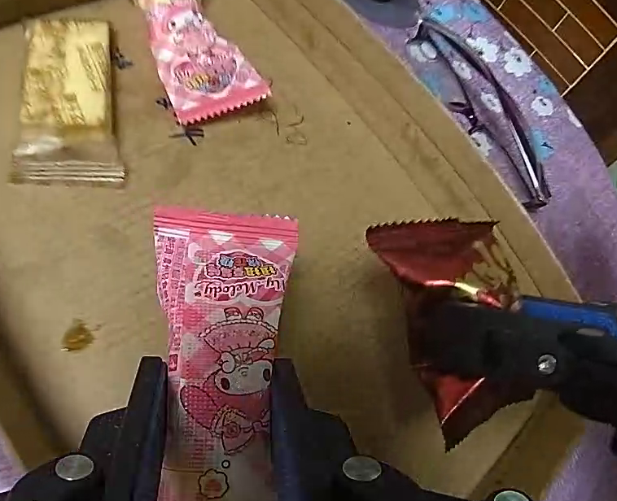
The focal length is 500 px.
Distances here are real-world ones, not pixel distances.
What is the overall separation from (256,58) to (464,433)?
0.195 m

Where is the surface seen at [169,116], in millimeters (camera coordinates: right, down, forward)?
(-57, -57, 199)

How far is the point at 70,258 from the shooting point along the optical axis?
0.522ft

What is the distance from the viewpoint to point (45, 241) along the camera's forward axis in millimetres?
158

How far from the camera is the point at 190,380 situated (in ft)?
0.361

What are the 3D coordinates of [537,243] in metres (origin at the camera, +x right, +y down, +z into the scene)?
(0.105, -0.003, 0.211)

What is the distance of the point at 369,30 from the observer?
0.226 meters

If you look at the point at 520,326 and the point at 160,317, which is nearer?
the point at 520,326

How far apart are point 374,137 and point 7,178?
0.559 feet

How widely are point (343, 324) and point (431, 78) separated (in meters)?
0.179

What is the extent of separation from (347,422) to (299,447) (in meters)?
0.092

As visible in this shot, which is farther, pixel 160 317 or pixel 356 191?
pixel 356 191

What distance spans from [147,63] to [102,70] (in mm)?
29

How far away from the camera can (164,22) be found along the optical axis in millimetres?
201

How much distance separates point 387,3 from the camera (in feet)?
1.040

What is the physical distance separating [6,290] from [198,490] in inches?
3.78

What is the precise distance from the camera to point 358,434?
0.175m

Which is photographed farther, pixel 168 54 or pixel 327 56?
pixel 327 56

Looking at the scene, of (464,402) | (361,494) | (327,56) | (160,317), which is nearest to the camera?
(361,494)

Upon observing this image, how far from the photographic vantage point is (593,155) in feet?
1.030

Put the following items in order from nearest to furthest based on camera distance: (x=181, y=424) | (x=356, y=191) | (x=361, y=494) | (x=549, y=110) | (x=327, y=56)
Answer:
(x=361, y=494) < (x=181, y=424) < (x=356, y=191) < (x=327, y=56) < (x=549, y=110)

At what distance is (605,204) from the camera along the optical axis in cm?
30.1

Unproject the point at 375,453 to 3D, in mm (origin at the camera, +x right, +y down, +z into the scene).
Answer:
(27, 75, 174)
